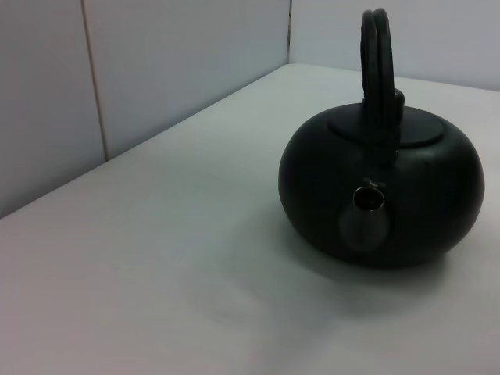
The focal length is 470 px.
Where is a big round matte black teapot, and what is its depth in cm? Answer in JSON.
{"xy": [383, 180], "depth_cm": 27.3}
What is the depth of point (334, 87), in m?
0.66
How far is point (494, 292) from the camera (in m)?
0.30
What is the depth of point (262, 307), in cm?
28.8
